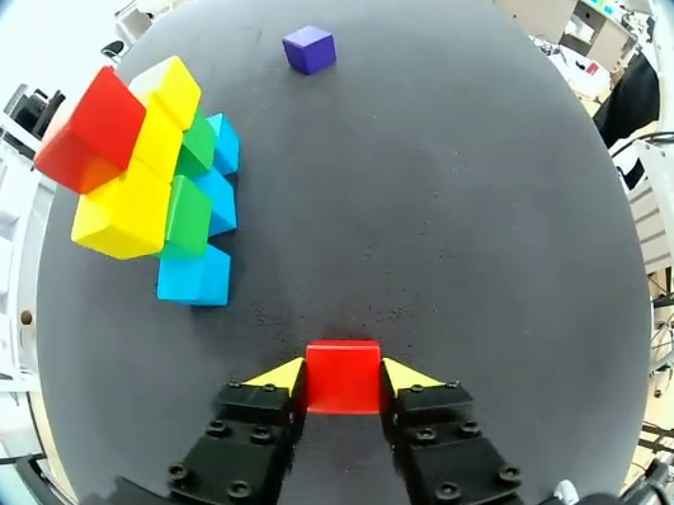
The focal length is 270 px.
Tell me the distance from the viewpoint to the loose red cube at (x=344, y=376).
1. 15.8 centimetres 2. 10.3 centimetres
Answer:
2
Checking: how far is pixel (x=300, y=377) from my camera right now?
1. 9.4 centimetres 2. 5.8 centimetres
Answer:
1
distance from camera to pixel (x=263, y=291)?
1. 14.5 centimetres 2. 29.9 centimetres
Answer:
1
Camera-to-pixel (x=273, y=399) range?
1. 14.5 centimetres 2. 7.1 centimetres
Answer:
2
Please tell me the depth of pixel (x=366, y=67) as seen from the camera.
1. 2.7 centimetres 2. 18.4 centimetres 3. 5.2 centimetres 4. 9.7 centimetres
Answer:
2
